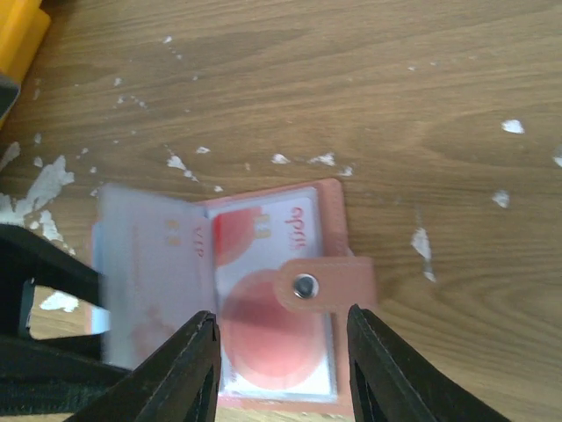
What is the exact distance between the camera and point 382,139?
6.38 inches

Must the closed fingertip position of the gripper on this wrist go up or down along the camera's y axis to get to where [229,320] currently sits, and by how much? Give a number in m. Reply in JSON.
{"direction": "down", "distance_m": 0.021}

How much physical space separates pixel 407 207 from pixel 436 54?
0.240 feet

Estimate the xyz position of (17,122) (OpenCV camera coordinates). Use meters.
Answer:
(-0.209, -0.071, 0.268)

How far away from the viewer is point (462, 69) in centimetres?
15.4

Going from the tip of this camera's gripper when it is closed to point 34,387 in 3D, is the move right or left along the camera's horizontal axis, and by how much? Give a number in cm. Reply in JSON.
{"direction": "left", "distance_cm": 6.1}

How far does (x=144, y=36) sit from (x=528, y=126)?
23.2 cm

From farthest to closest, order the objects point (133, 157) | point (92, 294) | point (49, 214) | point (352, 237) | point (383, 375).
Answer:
point (49, 214) > point (133, 157) > point (352, 237) > point (92, 294) > point (383, 375)

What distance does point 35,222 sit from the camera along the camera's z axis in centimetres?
24.2

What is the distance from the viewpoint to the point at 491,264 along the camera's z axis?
138mm

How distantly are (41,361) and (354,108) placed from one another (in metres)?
0.156

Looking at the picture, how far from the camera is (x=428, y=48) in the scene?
0.161 m

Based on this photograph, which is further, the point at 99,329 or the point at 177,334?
the point at 99,329

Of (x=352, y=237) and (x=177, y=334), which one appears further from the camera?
(x=352, y=237)

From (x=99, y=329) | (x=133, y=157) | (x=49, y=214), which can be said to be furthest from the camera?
(x=49, y=214)

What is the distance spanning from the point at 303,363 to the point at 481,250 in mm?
90

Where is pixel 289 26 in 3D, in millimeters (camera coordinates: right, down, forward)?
(4, -104, 191)

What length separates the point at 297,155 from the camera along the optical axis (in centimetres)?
17.7

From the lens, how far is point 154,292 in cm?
14.3

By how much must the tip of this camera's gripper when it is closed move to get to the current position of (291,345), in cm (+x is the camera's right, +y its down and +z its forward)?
(0.3, 2.8, 6.1)

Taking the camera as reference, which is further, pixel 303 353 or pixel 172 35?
pixel 172 35

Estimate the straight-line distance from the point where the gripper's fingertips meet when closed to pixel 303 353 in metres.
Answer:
0.066

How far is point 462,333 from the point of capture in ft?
0.452

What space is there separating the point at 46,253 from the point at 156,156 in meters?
0.094

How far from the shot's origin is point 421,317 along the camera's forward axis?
144 mm

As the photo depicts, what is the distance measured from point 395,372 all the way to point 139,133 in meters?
0.208

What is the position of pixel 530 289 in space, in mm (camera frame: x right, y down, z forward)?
(97, 30, 132)
